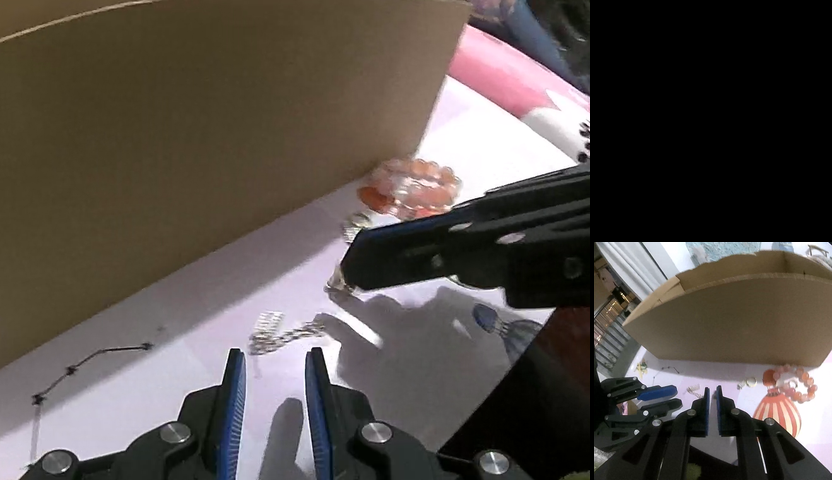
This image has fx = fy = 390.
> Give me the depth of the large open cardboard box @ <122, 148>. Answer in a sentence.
The camera sees the large open cardboard box @ <122, 148> at a depth of 0.100 m.
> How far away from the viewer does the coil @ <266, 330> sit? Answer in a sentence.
The z-distance from the camera to the coil @ <266, 330> is 0.148 m.
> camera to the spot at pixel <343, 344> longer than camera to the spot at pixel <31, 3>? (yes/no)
No
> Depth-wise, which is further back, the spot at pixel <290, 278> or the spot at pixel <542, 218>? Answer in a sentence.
When the spot at pixel <290, 278> and the spot at pixel <542, 218> are compared by camera distance, the farther is the spot at pixel <290, 278>.
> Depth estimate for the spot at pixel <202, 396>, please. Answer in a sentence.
In camera coordinates, the spot at pixel <202, 396> has a depth of 0.094 m.
